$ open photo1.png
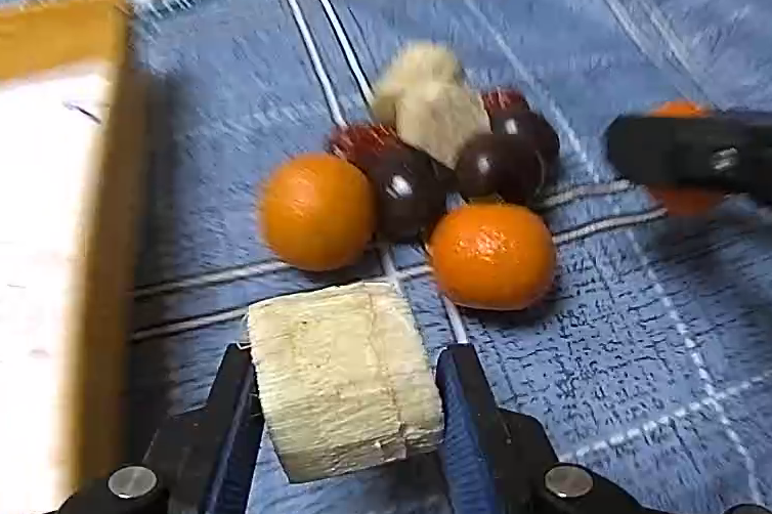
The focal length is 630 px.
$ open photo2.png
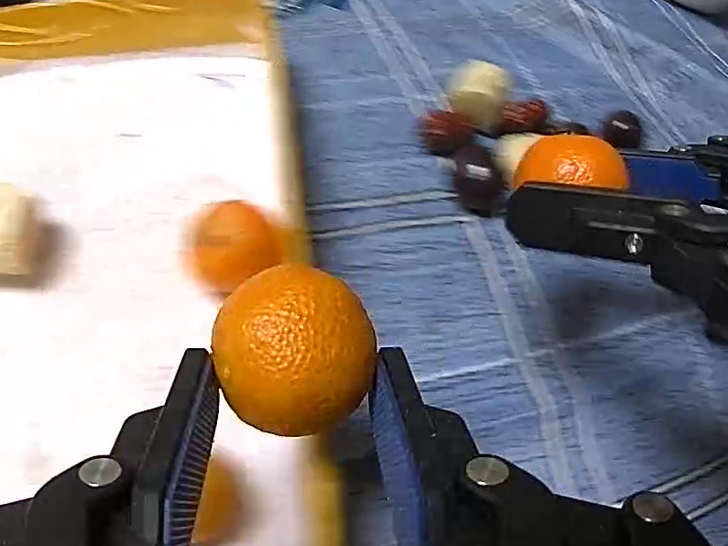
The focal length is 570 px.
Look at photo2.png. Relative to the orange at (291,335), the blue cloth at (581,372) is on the right in the image.
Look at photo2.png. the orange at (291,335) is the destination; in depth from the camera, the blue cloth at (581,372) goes closer
